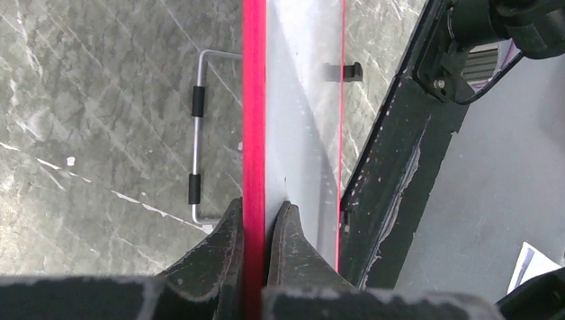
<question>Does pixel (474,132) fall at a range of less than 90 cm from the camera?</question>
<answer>yes</answer>
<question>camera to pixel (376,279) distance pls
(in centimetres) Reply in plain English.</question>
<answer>Pixel (376,279) appears at a camera distance of 45.8 cm.</answer>
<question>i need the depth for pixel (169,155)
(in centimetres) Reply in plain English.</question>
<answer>Looking through the camera, pixel (169,155) is about 33.4 cm away.</answer>
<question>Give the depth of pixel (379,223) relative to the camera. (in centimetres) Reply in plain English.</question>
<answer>Looking through the camera, pixel (379,223) is about 45.7 cm away.</answer>
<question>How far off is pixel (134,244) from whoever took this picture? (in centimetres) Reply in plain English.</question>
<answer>Pixel (134,244) has a depth from the camera of 32.5 cm.</answer>
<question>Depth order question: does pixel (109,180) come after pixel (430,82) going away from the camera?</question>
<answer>no</answer>
